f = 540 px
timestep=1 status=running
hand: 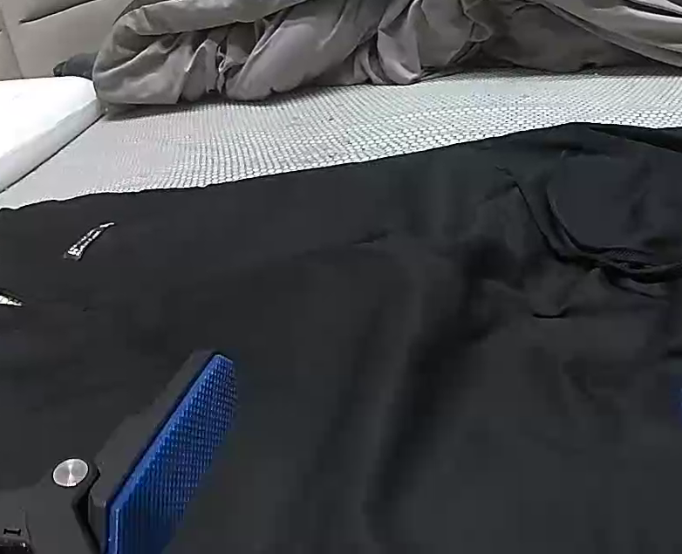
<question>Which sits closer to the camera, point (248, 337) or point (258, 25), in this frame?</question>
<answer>point (248, 337)</answer>
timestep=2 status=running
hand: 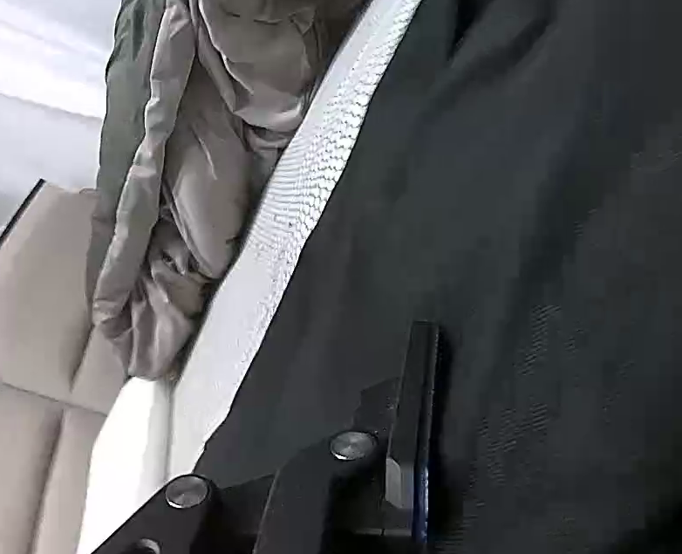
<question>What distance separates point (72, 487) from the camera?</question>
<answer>46.6 inches</answer>
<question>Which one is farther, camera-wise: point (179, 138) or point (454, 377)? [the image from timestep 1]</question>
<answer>point (179, 138)</answer>
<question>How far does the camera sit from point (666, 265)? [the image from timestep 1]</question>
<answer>10.8 inches</answer>
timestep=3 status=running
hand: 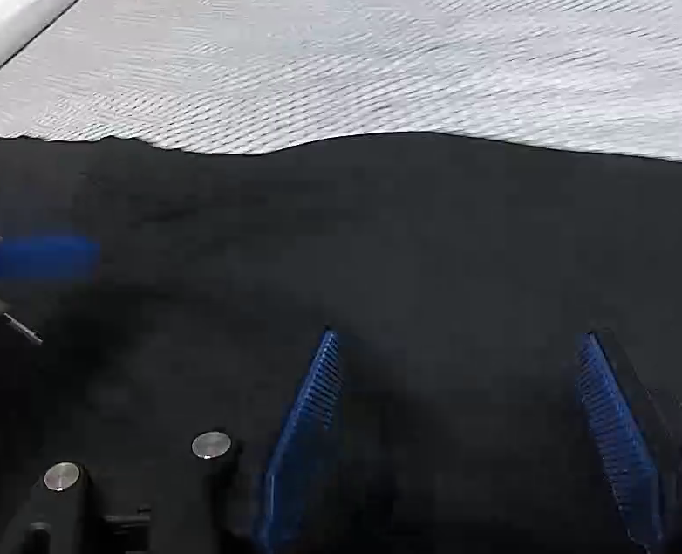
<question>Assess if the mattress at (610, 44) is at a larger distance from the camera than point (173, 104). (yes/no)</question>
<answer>no</answer>
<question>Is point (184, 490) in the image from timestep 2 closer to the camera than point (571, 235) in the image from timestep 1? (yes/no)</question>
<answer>yes</answer>
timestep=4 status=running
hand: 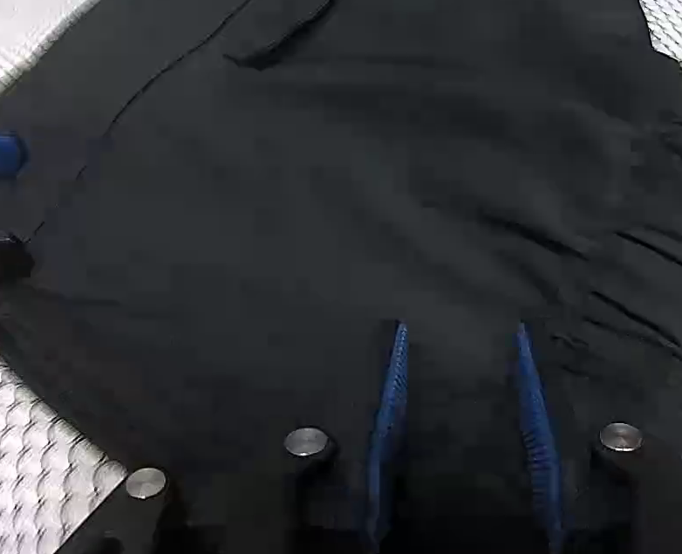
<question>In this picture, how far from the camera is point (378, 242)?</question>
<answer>6.8 inches</answer>
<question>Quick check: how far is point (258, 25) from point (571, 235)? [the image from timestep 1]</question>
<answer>27.5 inches</answer>
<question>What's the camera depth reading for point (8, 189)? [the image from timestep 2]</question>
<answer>80.7 inches</answer>
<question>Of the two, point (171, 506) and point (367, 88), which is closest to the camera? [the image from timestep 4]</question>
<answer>point (171, 506)</answer>
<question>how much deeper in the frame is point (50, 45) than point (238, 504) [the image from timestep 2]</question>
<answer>69.4 inches</answer>
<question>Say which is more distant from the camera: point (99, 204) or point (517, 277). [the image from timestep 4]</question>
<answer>point (99, 204)</answer>
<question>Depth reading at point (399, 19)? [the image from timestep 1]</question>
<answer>30.7 inches</answer>
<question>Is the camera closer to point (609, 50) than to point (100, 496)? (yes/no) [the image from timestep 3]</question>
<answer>no</answer>
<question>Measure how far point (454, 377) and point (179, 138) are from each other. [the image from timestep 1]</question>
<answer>26.1 inches</answer>
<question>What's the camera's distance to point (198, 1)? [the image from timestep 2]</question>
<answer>23.6 inches</answer>
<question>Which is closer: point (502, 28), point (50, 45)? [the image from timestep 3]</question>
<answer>point (502, 28)</answer>
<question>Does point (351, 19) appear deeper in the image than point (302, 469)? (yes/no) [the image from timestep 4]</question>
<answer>yes</answer>
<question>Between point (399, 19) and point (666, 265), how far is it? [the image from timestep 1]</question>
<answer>25.8 inches</answer>
